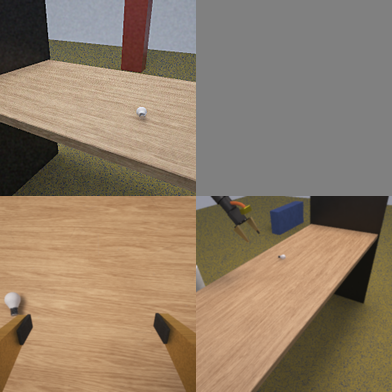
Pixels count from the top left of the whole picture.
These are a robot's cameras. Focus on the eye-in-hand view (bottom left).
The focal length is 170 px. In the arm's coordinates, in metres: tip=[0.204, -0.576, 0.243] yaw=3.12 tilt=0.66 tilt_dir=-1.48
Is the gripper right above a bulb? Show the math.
Bulb: at (13, 302)
Where the gripper would land, going straight down: (102, 327)
Gap right in the image: about -0.160 m
Gap up in the image: about 0.046 m
Image right, in the arm's axes = (cos(yaw), sin(yaw)) = (cos(3.12), sin(3.12)) = (-1.000, 0.022)
Image up, in the arm's axes = (-sin(yaw), cos(yaw)) = (-0.022, -1.000)
Move = gap right * image right + gap up * image up = -0.160 * (-1.000, 0.022) + 0.046 * (-0.022, -1.000) = (0.159, -0.050) m
Target = tip + move = (0.204, -0.576) + (0.159, -0.050) = (0.363, -0.626) m
Length of the move = sqrt(0.159^2 + (-0.050)^2) = 0.167 m
Lined up (within 0.02 m)? 0.167 >= 0.02, so no
